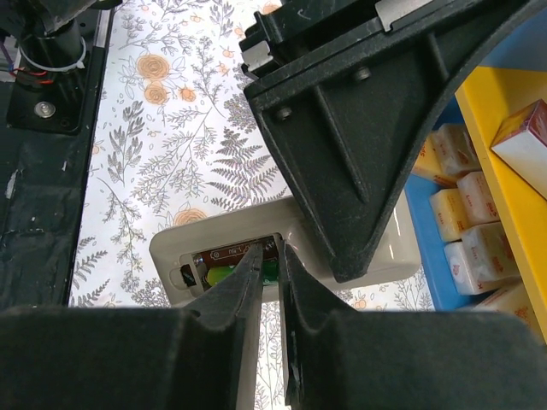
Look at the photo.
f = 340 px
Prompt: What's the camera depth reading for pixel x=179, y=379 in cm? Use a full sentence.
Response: The z-distance from the camera to pixel x=179, y=379 is 4.4 cm.

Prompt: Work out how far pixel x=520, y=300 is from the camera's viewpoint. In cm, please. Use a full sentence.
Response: The estimated depth of pixel x=520, y=300 from the camera is 40.2 cm.

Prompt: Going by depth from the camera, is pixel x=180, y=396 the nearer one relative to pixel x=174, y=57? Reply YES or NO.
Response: YES

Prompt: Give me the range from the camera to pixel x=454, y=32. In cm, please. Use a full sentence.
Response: Pixel x=454, y=32 sits 10.5 cm from the camera.

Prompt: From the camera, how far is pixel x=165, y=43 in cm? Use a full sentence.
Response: Pixel x=165, y=43 sits 44.6 cm from the camera.

